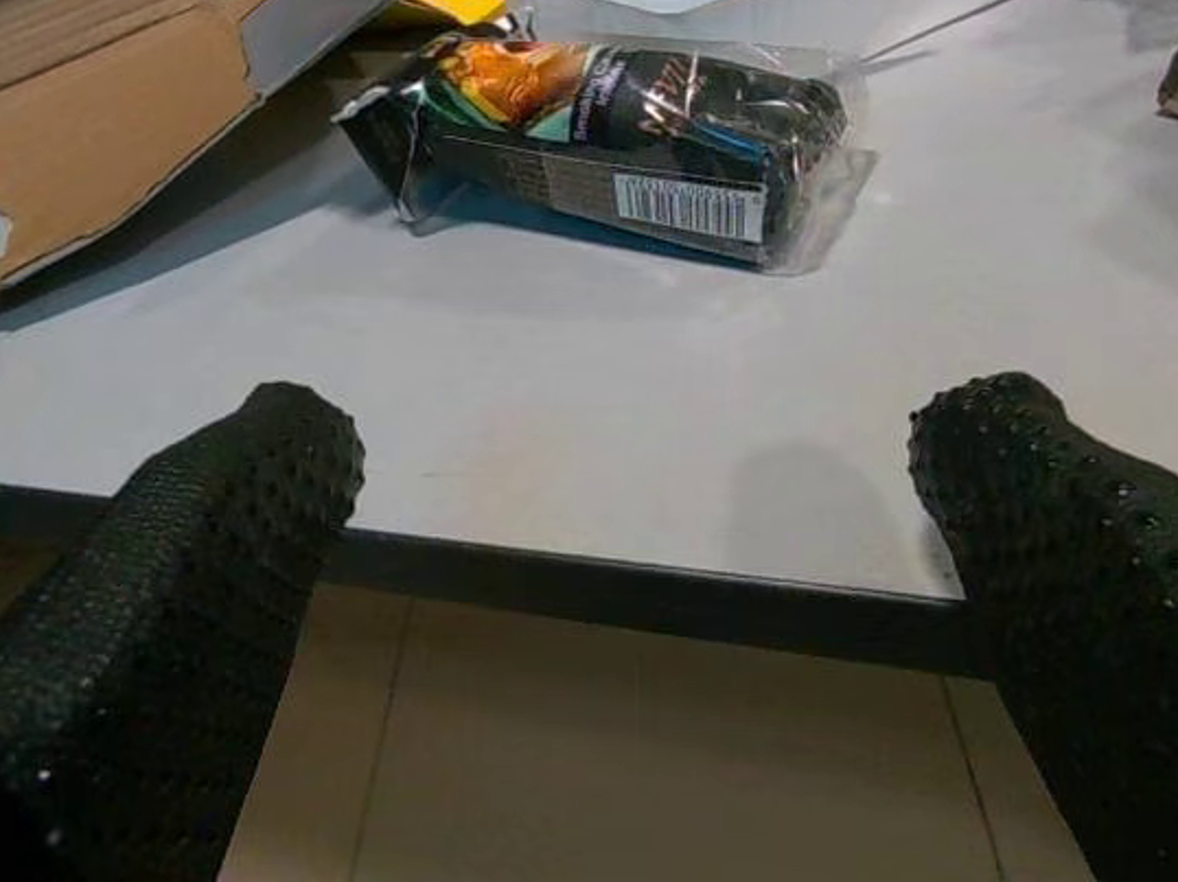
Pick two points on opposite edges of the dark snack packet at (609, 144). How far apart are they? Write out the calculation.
Actual size ≈ 10.9 cm
Edge pixels: (343, 108), (814, 172)
Apparent size = √((814 - 343)² + (172 - 108)²) = 475 px
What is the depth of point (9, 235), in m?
0.269
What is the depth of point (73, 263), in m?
0.253
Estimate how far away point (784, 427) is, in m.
0.153
